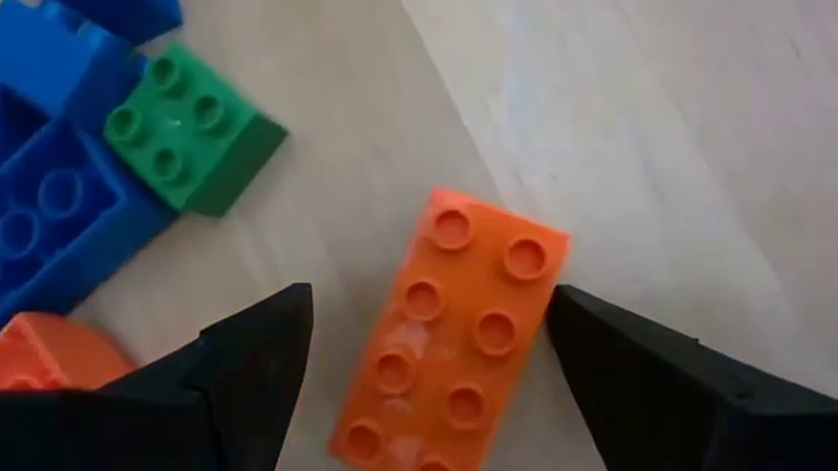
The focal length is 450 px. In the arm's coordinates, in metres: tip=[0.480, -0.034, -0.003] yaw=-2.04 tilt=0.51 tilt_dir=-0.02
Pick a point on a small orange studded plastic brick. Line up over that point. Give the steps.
Small orange studded plastic brick: at (446, 353)
Going straight down, the gripper lands at: (437, 299)
Gap right in the image ≈ 0.005 m
Gap up in the image ≈ -0.008 m
Image right, in the arm's axes = (cos(yaw), sin(yaw)) = (cos(-2.04), sin(-2.04)) = (-0.452, -0.892)
Image up, in the arm's axes = (-sin(yaw), cos(yaw)) = (0.892, -0.452)
Move = gap right × image right + gap up × image up = 0.005 × (-0.452, -0.892) + (-0.008) × (0.892, -0.452) = (-0.009, -0.001) m
New position = tip + move = (0.480, -0.034) + (-0.009, -0.001) = (0.471, -0.035) m
Distance to move = √((-0.009)² + (-0.001)²) = 0.009 m
Lined up already (within 0.02 m)? 0.009 < 0.02, so yes
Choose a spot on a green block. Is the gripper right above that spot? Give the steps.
Green block: at (190, 135)
Going straight down, the gripper lands at: (437, 299)
Gap right in the image ≈ -0.055 m
Gap up in the image ≈ 0.038 m
Image right, in the arm's axes = (cos(yaw), sin(yaw)) = (cos(-2.04), sin(-2.04)) = (-0.452, -0.892)
Image up, in the arm's axes = (-sin(yaw), cos(yaw)) = (0.892, -0.452)
Move = gap right × image right + gap up × image up = -0.055 × (-0.452, -0.892) + 0.038 × (0.892, -0.452) = (0.059, 0.032) m
New position = tip + move = (0.480, -0.034) + (0.059, 0.032) = (0.539, -0.002) m
Distance to move = √(0.059² + 0.032²) = 0.067 m
Lined up (within 0.02 m)? 0.067 ≥ 0.02, so no
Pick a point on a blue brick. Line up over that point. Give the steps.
Blue brick: at (68, 66)
Going straight down, the gripper lands at: (437, 299)
Gap right in the image ≈ -0.079 m
Gap up in the image ≈ 0.053 m
Image right, in the arm's axes = (cos(yaw), sin(yaw)) = (cos(-2.04), sin(-2.04)) = (-0.452, -0.892)
Image up, in the arm's axes = (-sin(yaw), cos(yaw)) = (0.892, -0.452)
Move = gap right × image right + gap up × image up = -0.079 × (-0.452, -0.892) + 0.053 × (0.892, -0.452) = (0.083, 0.047) m
New position = tip + move = (0.480, -0.034) + (0.083, 0.047) = (0.563, 0.013) m
Distance to move = √(0.083² + 0.047²) = 0.095 m
Lined up already (within 0.02 m)? 0.095 ≥ 0.02, so no
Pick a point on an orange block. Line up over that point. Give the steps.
Orange block: at (48, 353)
Going straight down, the gripper lands at: (437, 299)
Gap right in the image ≈ -0.086 m
Gap up in the image ≈ -0.012 m
Image right, in the arm's axes = (cos(yaw), sin(yaw)) = (cos(-2.04), sin(-2.04)) = (-0.452, -0.892)
Image up, in the arm's axes = (-sin(yaw), cos(yaw)) = (0.892, -0.452)
Move = gap right × image right + gap up × image up = -0.086 × (-0.452, -0.892) + (-0.012) × (0.892, -0.452) = (0.028, 0.082) m
New position = tip + move = (0.480, -0.034) + (0.028, 0.082) = (0.508, 0.048) m
Distance to move = √(0.028² + 0.082²) = 0.087 m
Lined up already (within 0.02 m)? 0.087 ≥ 0.02, so no
